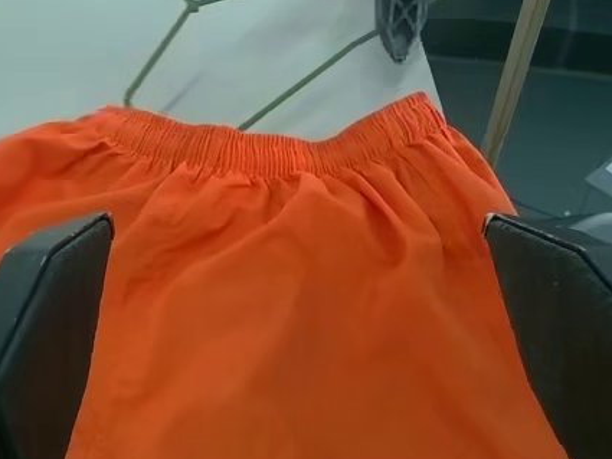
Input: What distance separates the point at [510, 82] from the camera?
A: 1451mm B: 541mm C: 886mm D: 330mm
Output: C
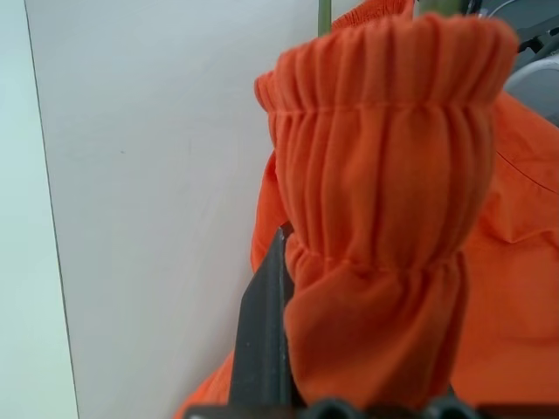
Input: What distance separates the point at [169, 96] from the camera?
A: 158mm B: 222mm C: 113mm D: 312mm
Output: D
